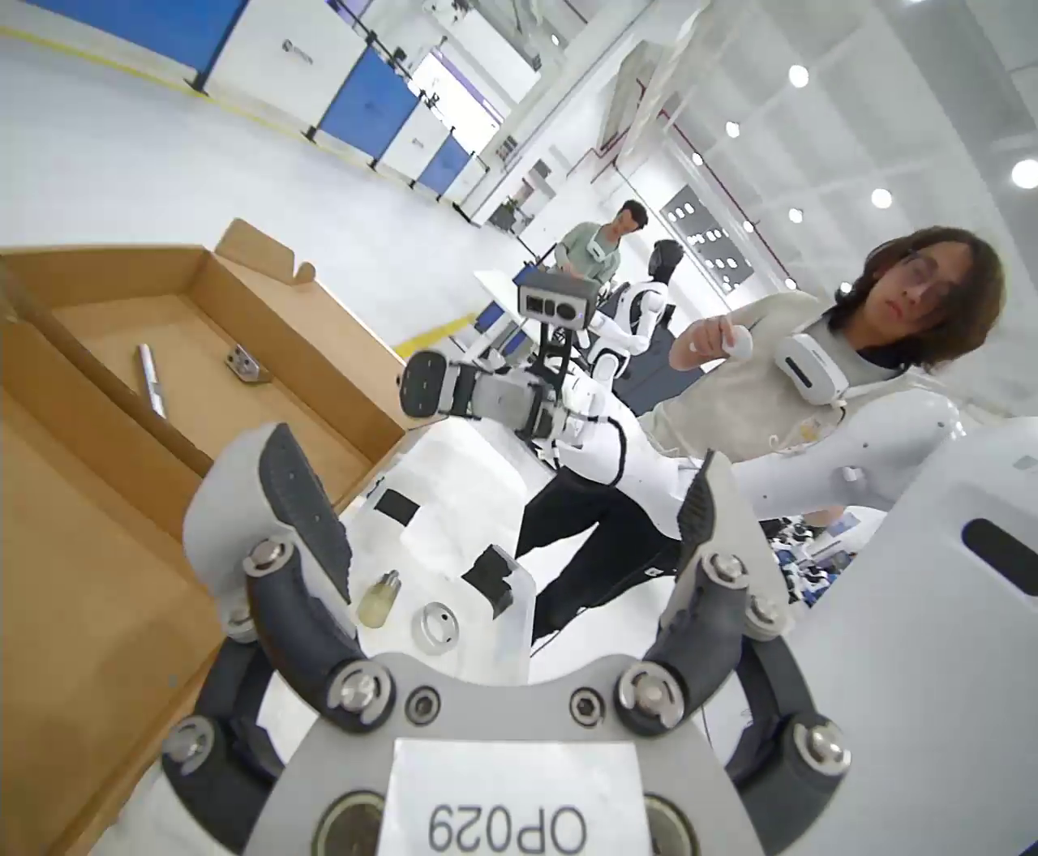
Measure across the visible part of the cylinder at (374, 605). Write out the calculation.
True size ≈ 5.5 cm
Edges: (365, 626), (392, 570)
Size in pixels = sqrt((392 - 365)^2 + (626 - 570)^2) = 62 px
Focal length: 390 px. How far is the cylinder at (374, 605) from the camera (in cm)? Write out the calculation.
Distance from the camera = focal length * true size / size in pixels = 390 * 5.5 / 62 = 34.6 cm
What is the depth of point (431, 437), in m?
0.651
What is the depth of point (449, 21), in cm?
456.5
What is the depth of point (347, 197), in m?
3.160
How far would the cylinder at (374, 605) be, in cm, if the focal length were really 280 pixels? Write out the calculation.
Distance from the camera = focal length * true size / size in pixels = 280 * 5.5 / 62 = 24.8 cm
